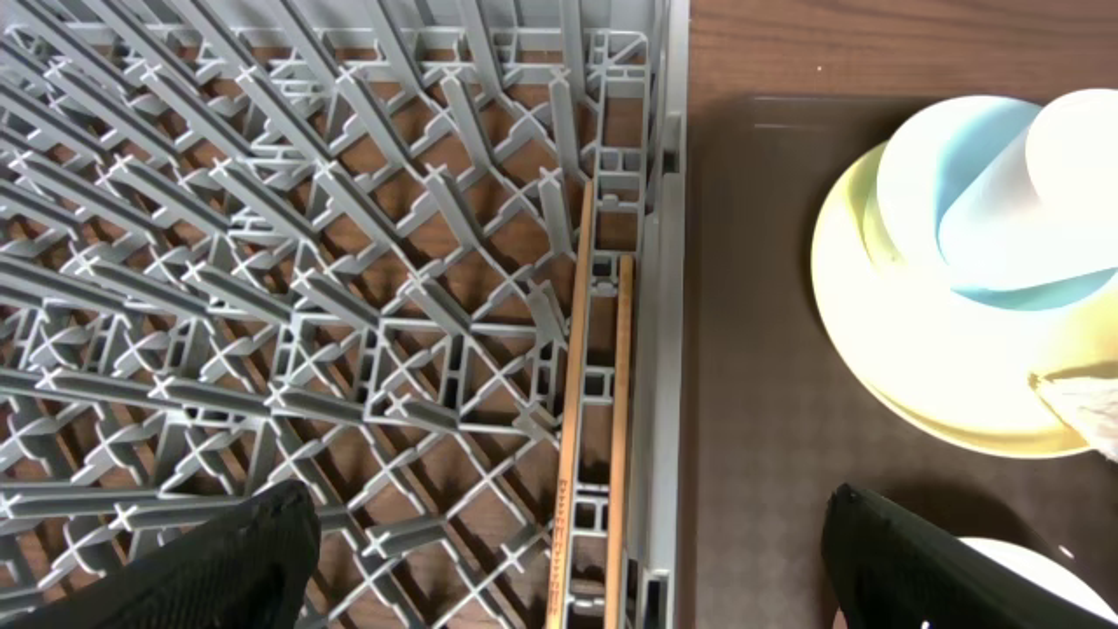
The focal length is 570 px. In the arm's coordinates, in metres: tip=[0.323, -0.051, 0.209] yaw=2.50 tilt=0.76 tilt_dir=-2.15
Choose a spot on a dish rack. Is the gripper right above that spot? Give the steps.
Dish rack: at (297, 166)
Spot straight below the gripper: (582, 501)
Offset right in the picture ~ -0.181 m
Offset up in the picture ~ 0.201 m
Picture right, in the arm's axes = (cos(yaw), sin(yaw)) = (cos(2.50), sin(2.50)) = (-0.801, 0.598)
Picture up, in the arm's axes = (-sin(yaw), cos(yaw)) = (-0.598, -0.801)
Move = offset right * picture right + offset up * picture up = -0.181 * (-0.801, 0.598) + 0.201 * (-0.598, -0.801) = (0.025, -0.269) m
New position = tip + move = (0.323, -0.051) + (0.025, -0.269) = (0.348, -0.320) m
Length of the move = sqrt(0.025**2 + (-0.269)**2) = 0.270 m
Lined up (within 0.02 m)? 0.270 >= 0.02, so no
